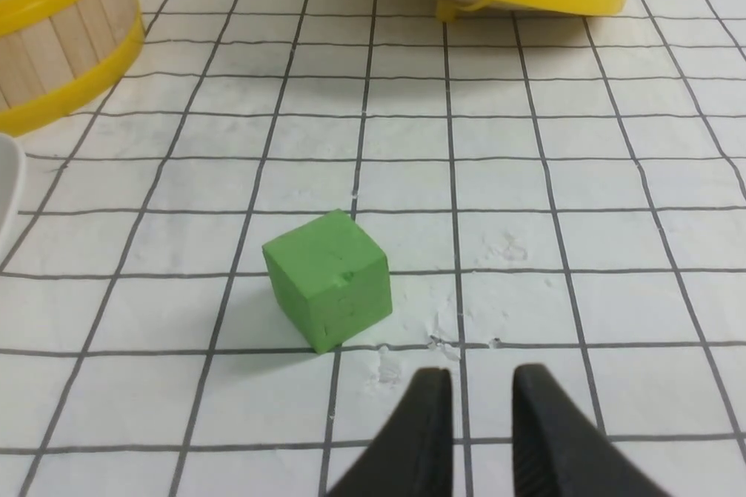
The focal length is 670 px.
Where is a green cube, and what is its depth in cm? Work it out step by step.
Pixel: (329, 272)
Edge pixels: (301, 226), (362, 330)
Size in pixels = √((362 − 301)² + (330 − 226)²) = 121 px
Actual size ≈ 4.7 cm
Distance from the camera = focal length × actual size / size in pixels = 670 × 4.7 / 121 = 26.0 cm
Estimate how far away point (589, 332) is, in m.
0.271
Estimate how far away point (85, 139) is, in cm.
36.3
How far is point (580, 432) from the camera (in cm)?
9.0
